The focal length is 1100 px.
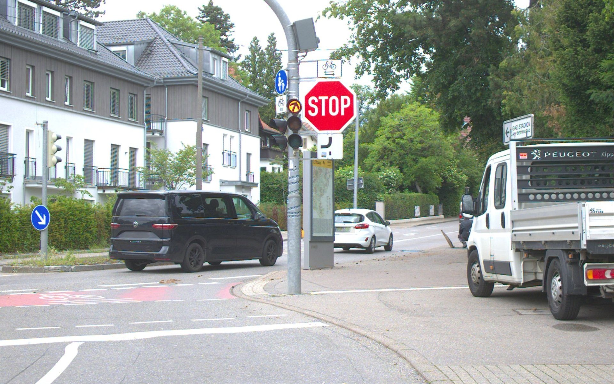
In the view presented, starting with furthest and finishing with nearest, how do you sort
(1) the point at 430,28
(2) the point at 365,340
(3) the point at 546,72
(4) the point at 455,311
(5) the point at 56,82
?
1. (5) the point at 56,82
2. (1) the point at 430,28
3. (3) the point at 546,72
4. (4) the point at 455,311
5. (2) the point at 365,340

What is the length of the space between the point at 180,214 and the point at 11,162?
26.7 m

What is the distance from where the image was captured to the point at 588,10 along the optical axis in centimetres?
1927

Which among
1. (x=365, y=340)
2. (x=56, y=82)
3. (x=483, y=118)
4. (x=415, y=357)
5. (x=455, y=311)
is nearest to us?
(x=415, y=357)

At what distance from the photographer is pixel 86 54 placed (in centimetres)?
5477

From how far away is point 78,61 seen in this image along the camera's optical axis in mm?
54676

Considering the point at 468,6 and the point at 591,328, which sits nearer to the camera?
the point at 591,328

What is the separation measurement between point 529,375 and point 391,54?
21.3 meters

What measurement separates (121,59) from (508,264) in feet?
148

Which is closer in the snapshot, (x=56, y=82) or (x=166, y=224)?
(x=166, y=224)

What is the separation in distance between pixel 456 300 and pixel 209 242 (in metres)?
10.2

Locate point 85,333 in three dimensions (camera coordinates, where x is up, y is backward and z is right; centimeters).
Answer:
(-160, -1218, -244)

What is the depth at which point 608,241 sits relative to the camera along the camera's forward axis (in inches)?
455

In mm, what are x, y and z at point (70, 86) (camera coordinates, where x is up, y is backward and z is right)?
(4985, -54014, -11564)

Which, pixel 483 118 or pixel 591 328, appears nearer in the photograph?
pixel 591 328

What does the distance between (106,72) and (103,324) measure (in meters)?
45.5

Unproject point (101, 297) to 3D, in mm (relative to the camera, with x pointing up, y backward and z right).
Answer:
(-1729, -17513, -3247)

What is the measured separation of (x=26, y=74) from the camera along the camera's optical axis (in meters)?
50.3

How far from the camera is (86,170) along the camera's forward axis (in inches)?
1921

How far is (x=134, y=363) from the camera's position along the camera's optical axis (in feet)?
32.2

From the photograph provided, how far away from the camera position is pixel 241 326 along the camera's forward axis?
12976 millimetres

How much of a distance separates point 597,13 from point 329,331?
31.0 ft

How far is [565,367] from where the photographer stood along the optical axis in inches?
359
